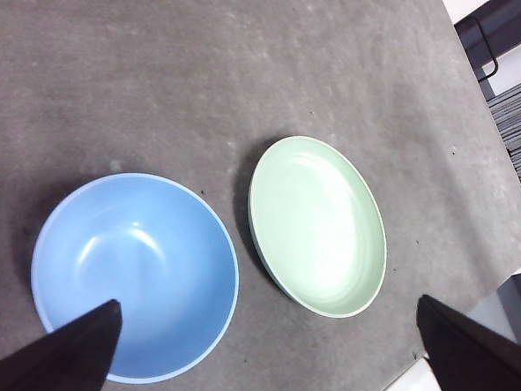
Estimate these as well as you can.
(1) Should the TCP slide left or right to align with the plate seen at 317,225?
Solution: right
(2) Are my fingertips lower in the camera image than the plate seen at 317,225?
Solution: yes
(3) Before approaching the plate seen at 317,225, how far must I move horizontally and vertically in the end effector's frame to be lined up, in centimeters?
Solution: right: 5.2 cm and down: 10.1 cm
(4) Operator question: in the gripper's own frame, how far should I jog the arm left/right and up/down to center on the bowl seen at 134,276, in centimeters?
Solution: left: 10.5 cm and down: 8.1 cm
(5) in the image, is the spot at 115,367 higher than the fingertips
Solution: no
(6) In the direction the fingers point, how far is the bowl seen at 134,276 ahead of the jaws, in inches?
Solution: 6.4 in
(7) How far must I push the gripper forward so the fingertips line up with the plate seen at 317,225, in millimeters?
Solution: 314 mm
